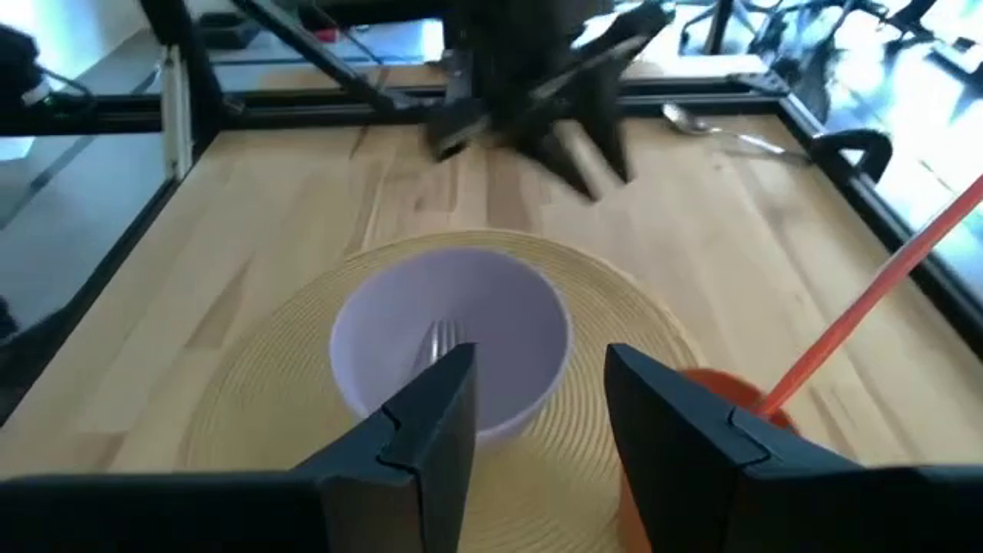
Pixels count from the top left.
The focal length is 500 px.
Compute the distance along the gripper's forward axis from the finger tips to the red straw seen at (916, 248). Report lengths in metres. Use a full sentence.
Ignoring sideways offset, the red straw seen at (916, 248) is ahead of the fingertips along the gripper's axis by 0.086 metres.
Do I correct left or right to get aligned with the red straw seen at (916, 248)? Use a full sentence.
The red straw seen at (916, 248) is positioned to the gripper's right.
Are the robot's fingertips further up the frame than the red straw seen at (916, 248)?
No.
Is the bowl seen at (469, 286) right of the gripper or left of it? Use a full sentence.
Relative to the end effector, the bowl seen at (469, 286) falls on the left.
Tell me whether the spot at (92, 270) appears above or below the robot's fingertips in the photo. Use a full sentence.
In the photo, the spot at (92, 270) is above the robot's fingertips.
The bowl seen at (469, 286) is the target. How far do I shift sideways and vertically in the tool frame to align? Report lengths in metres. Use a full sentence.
The in-plane displacement from the gripper axis to the bowl seen at (469, 286) amounts to 0.034 metres left and 0.078 metres down.
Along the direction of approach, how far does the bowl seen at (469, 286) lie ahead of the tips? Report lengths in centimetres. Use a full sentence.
Projected onto the approach axis, the distance from the fingertips to the bowl seen at (469, 286) comes to 24.2 centimetres.
